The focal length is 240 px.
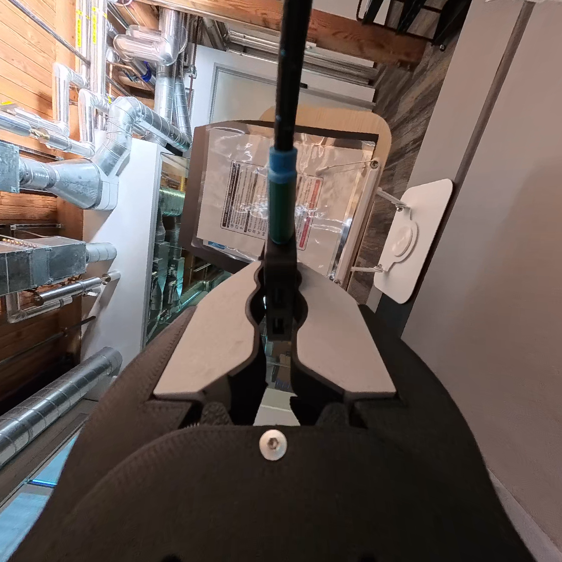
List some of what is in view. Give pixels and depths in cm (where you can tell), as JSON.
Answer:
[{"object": "white bracket plate", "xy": [410, 240], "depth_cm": 44.9}, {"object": "black HDMI plug", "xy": [279, 304], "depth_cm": 10.5}, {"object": "clear sleeve", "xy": [319, 170]}]

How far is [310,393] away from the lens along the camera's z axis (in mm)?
72

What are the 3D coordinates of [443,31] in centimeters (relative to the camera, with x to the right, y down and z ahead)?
(120.3, -184.1, 174.2)

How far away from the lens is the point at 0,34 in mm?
1855

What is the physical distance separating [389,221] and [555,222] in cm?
215.9

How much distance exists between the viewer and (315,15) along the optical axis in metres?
2.173

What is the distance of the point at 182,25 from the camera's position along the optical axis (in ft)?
8.198

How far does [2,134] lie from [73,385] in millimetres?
2363

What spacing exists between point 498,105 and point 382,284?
1.084 feet

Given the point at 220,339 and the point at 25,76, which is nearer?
the point at 220,339

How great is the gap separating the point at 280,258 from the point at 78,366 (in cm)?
352.3

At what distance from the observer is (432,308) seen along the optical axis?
14.26 inches

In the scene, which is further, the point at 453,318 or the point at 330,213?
the point at 330,213

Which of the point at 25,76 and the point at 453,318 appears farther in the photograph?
the point at 25,76

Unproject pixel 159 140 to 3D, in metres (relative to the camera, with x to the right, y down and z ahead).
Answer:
(-1.532, -1.760, 2.962)

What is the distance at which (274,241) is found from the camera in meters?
0.097

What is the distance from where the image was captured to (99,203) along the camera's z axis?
237.9 centimetres

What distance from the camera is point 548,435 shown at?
0.197 m
